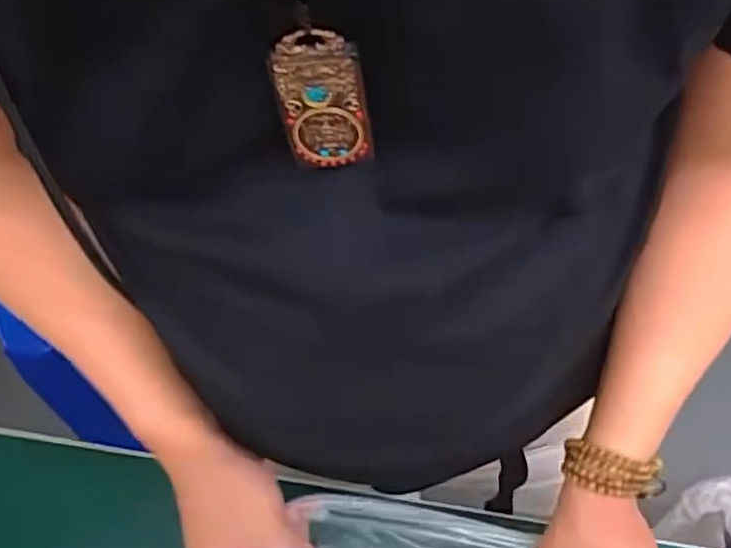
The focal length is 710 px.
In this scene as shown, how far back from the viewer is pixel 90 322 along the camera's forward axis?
0.420 m

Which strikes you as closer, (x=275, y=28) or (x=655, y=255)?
(x=275, y=28)

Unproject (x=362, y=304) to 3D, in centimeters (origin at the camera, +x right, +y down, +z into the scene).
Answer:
(0.0, 1.5, 32.0)

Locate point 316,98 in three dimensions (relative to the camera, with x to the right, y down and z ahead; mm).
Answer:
(-15, -58, 259)

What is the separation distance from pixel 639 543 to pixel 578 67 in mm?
286

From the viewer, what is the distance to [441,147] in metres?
0.273

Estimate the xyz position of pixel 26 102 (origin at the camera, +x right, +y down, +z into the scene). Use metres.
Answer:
(-0.116, -0.057, 0.271)

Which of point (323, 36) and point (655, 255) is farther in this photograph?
point (655, 255)

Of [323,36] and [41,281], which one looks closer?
[323,36]

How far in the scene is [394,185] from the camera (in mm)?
286

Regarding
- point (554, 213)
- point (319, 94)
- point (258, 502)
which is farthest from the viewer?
point (258, 502)

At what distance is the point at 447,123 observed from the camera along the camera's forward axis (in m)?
0.265

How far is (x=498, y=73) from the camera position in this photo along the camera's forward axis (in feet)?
0.808

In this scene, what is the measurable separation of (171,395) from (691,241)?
0.981ft

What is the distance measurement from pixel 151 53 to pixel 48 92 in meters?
0.041

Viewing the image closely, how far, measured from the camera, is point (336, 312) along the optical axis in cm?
32.3

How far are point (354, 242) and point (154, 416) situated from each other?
0.627 feet

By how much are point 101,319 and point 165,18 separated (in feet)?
0.727

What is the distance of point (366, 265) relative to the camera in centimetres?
30.7

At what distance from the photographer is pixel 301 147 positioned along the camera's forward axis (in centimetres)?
27.8

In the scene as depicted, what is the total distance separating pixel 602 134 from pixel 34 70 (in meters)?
0.198

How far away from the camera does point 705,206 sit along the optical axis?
0.356 m

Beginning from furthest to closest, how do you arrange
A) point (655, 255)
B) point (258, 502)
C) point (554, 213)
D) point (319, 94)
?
1. point (258, 502)
2. point (655, 255)
3. point (554, 213)
4. point (319, 94)
